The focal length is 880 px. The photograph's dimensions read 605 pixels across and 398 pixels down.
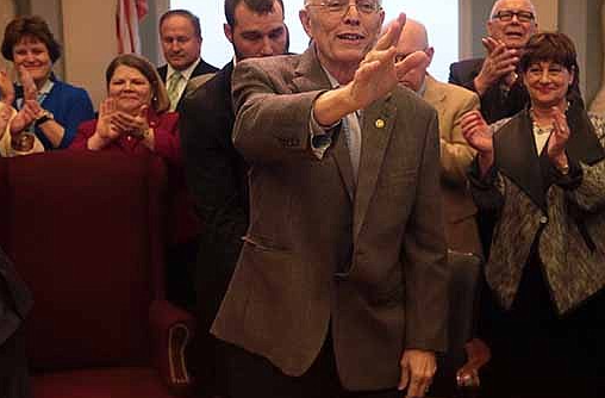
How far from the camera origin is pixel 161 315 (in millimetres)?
2683

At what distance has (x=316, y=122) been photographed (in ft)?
5.22

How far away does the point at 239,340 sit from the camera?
190 cm

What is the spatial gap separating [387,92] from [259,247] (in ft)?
1.57

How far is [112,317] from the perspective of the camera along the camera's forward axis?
2802mm

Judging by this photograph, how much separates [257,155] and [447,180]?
133cm

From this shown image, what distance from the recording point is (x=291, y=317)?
5.95ft

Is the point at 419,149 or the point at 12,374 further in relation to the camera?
the point at 12,374

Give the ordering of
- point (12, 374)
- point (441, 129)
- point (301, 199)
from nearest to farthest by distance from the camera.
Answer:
point (301, 199) → point (12, 374) → point (441, 129)

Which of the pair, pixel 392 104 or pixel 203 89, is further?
pixel 203 89

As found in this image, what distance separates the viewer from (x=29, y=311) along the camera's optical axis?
8.16ft

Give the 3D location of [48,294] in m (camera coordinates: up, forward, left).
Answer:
(-0.29, 2.76, 0.78)

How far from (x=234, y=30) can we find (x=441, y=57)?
5.76 metres

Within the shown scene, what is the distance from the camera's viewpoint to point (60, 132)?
3391 mm

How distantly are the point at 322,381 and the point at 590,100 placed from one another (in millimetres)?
6349

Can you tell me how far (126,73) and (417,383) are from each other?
5.48 ft

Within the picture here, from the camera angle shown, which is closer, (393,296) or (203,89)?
(393,296)

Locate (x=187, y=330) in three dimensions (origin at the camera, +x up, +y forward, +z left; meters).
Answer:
(-0.38, 2.61, 0.34)

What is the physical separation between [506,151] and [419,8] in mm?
5805

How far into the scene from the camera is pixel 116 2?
273 inches

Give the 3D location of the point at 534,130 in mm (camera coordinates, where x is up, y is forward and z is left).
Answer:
(203, 2590, -686)

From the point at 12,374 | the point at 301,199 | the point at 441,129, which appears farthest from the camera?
the point at 441,129

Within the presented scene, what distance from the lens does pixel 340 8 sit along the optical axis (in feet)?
5.64
